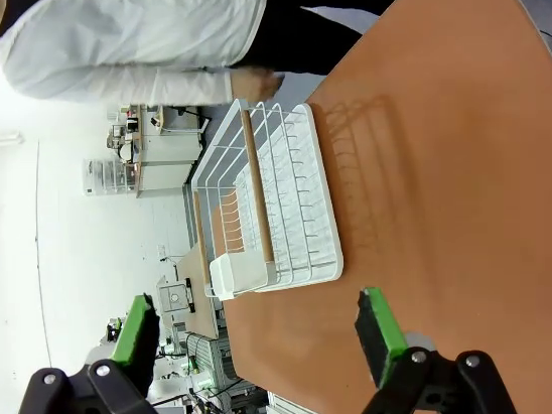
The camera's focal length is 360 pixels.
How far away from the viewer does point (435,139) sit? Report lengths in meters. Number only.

0.396

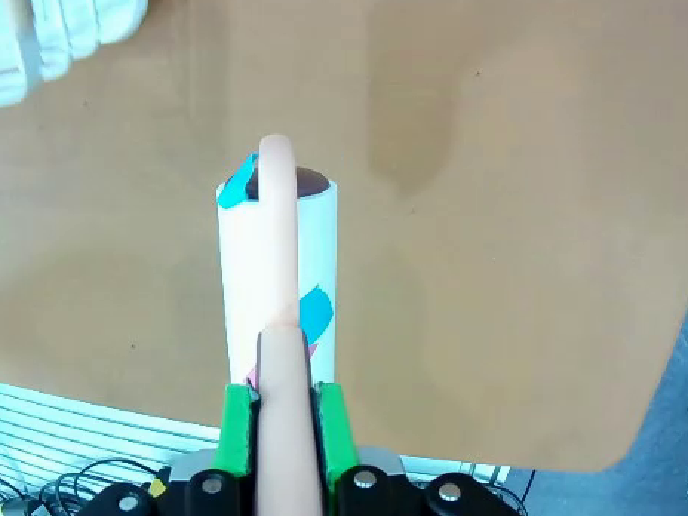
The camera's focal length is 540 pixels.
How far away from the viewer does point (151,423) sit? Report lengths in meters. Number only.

0.599

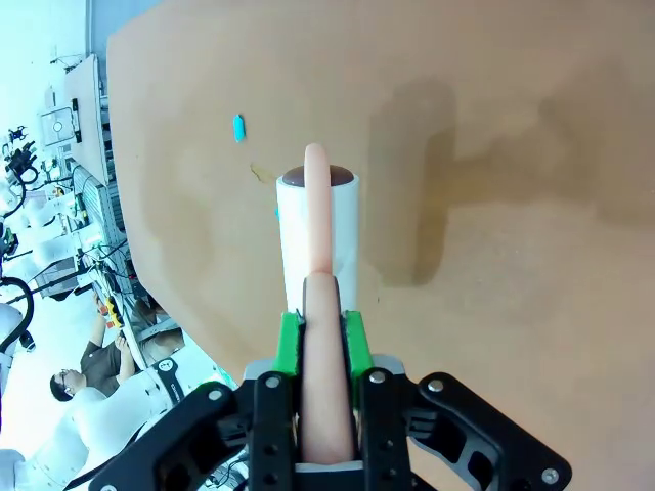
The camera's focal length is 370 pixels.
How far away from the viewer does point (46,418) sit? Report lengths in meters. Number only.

2.815

